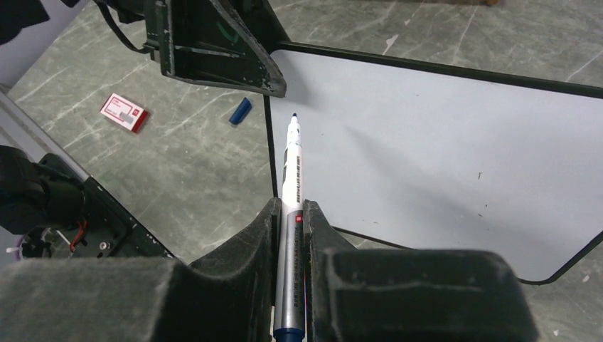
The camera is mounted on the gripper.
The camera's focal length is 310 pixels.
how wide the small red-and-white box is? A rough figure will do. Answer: 38 mm
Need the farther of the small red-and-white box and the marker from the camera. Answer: The small red-and-white box
